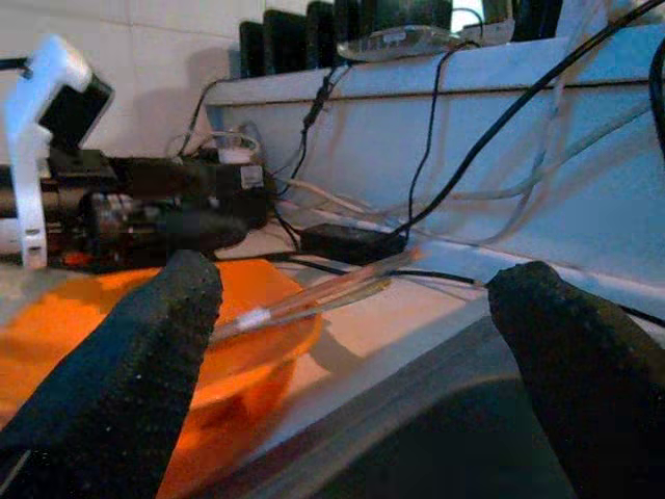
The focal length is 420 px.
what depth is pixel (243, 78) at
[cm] 76.8 cm
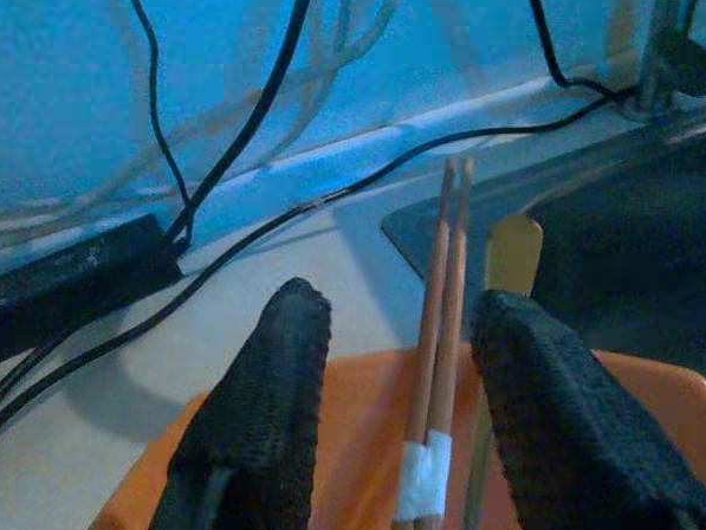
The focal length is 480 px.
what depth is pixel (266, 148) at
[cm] 36.1 cm
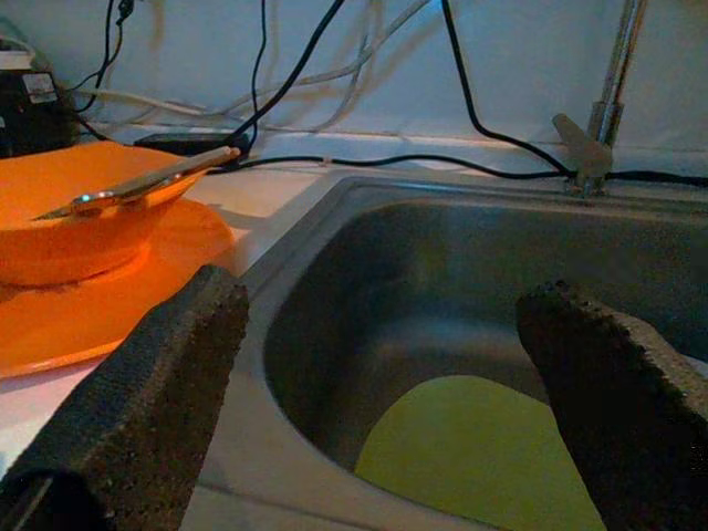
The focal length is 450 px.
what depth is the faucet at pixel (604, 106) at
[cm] 42.9 cm
